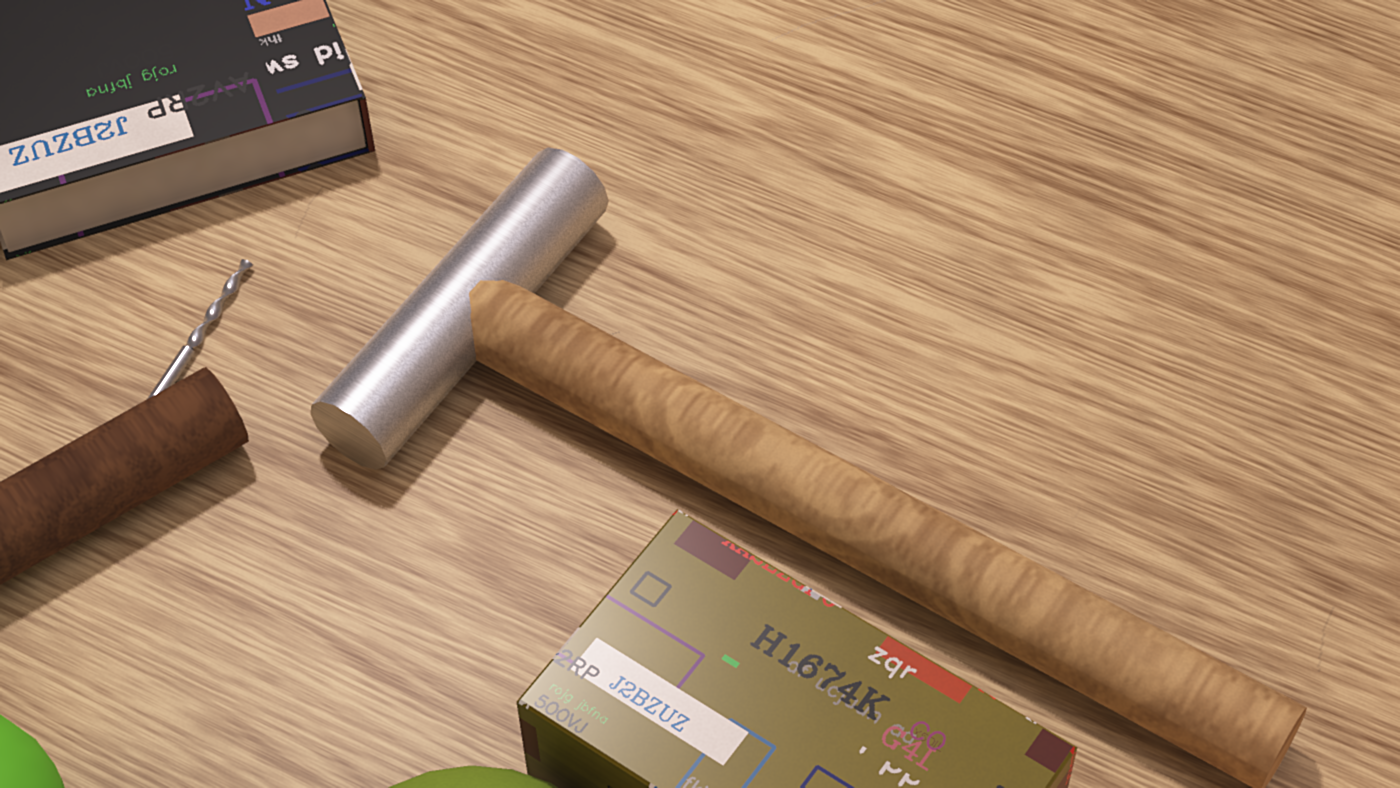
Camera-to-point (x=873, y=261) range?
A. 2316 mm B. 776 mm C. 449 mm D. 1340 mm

B.

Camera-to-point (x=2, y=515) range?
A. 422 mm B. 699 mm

B.

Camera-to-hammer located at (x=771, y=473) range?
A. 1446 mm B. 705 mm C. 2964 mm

B.

